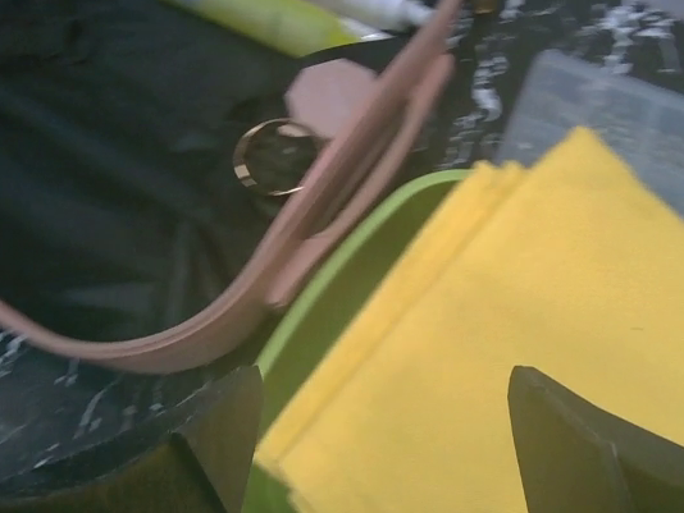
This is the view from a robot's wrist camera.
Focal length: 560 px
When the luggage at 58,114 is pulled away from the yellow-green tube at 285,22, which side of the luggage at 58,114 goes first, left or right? Left
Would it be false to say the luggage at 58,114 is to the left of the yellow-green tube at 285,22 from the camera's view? No
